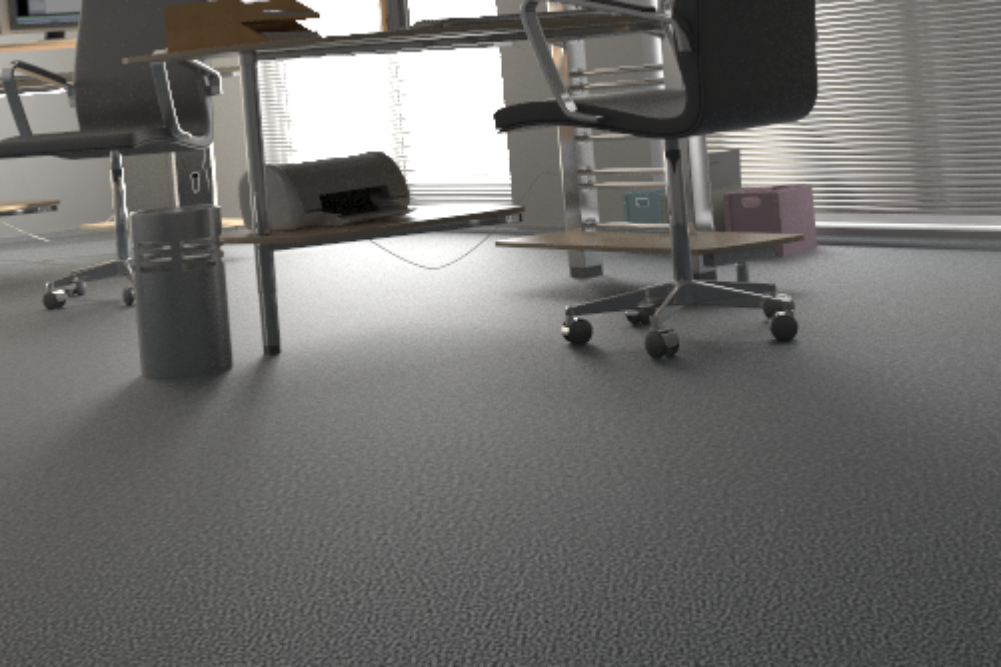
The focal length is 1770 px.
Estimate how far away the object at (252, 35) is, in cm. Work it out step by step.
Edges: (168, 51), (317, 33)
Physical span ≈ 37.1 cm
Span in the image = √((317 - 168)² + (51 - 33)²) = 150 px
Depth = focal length × physical span / span in the image = 1770 × 37.1 / 150 = 437.8 cm
